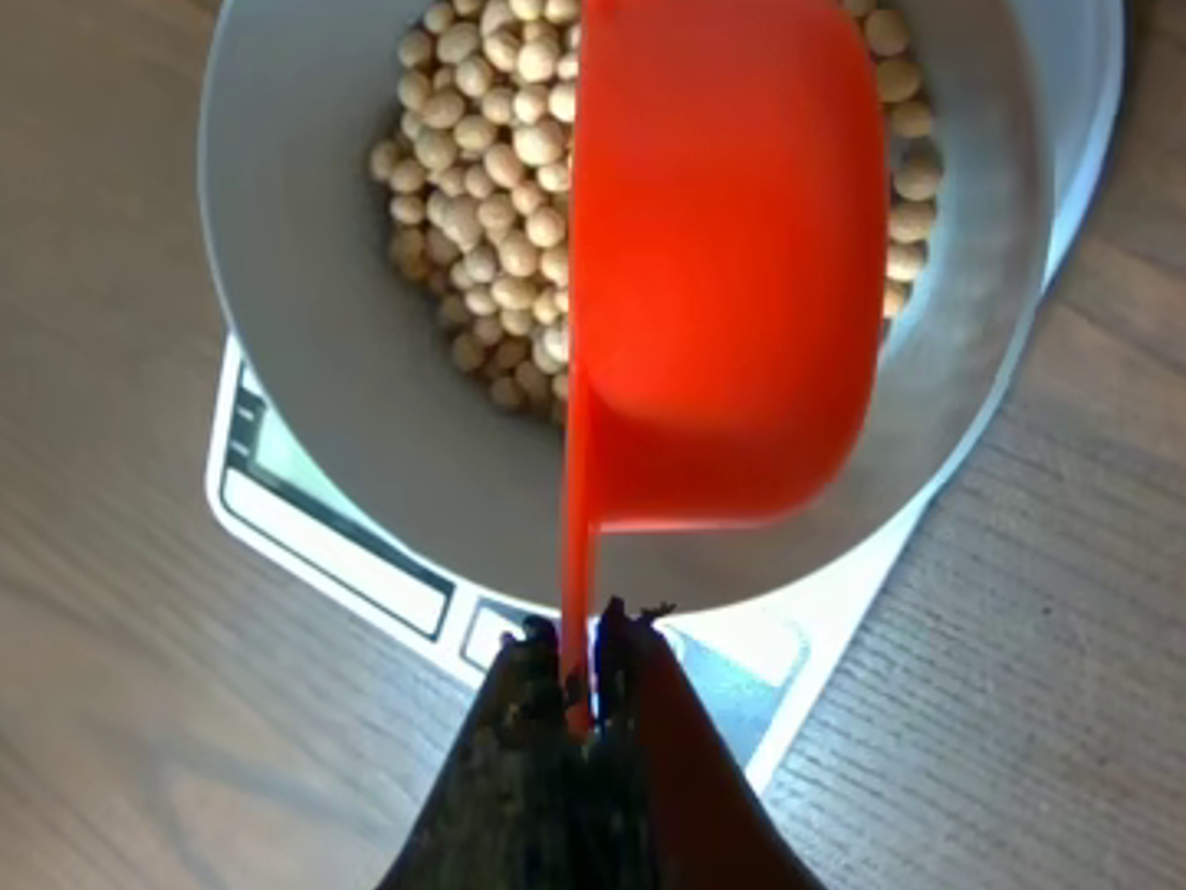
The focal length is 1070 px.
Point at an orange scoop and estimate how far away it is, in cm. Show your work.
Location: (727, 241)
Edge pixels: (570, 340), (879, 347)
Span in pixels = sqrt((879 - 570)^2 + (347 - 340)^2) = 309 px
Real span: about 3.1 cm
Distance = focal length * real span / span in pixels = 1070 * 3.1 / 309 = 10.7 cm
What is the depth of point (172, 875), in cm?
33.2
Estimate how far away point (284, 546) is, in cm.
26.3
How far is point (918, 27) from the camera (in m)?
0.153
